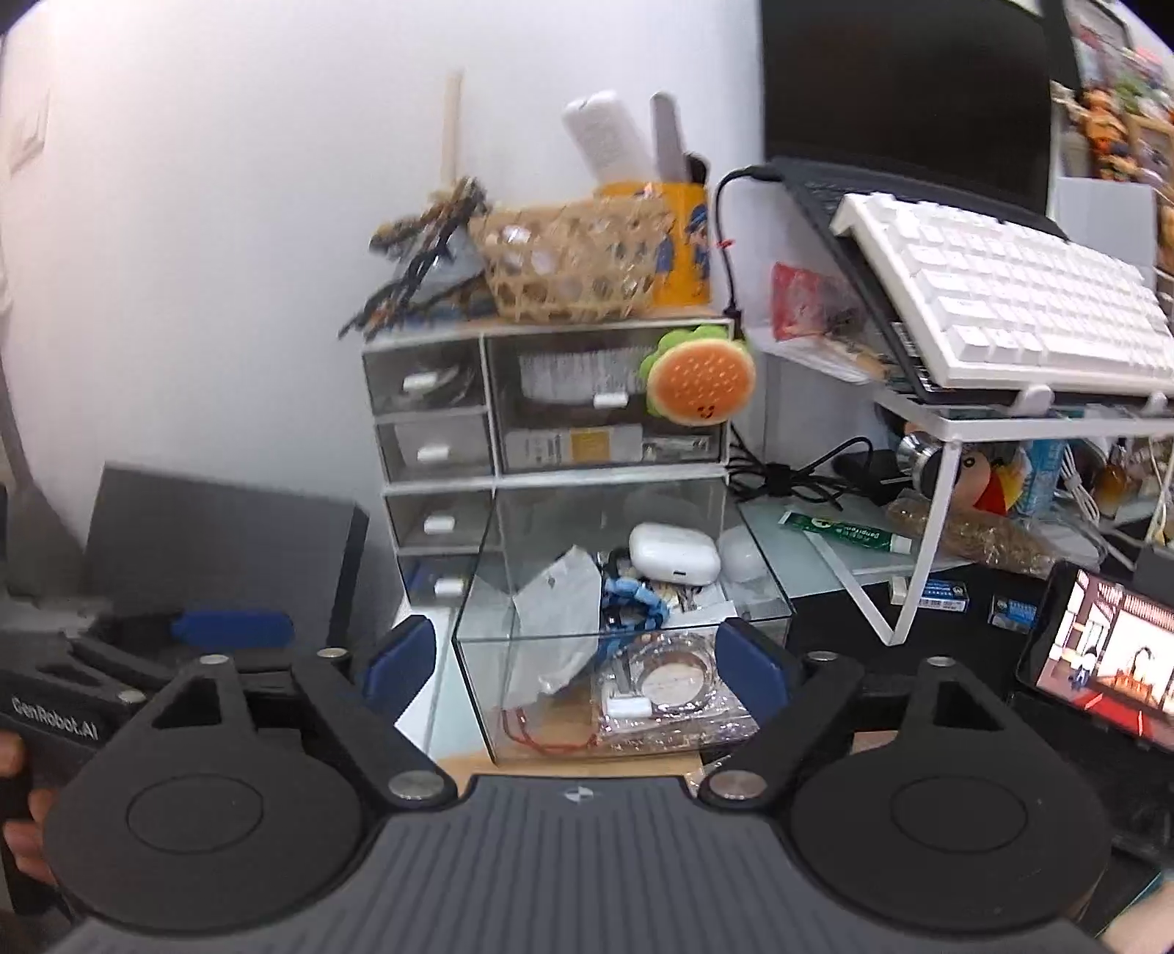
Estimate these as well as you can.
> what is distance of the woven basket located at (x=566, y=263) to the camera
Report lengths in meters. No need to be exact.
0.27 meters.
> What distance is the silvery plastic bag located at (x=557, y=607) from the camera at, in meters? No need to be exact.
0.33 meters.
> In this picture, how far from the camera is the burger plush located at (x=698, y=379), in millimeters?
285 millimeters.
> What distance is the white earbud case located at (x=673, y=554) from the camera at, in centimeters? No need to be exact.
33 centimeters.
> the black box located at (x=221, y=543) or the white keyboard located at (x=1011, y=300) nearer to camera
The white keyboard.
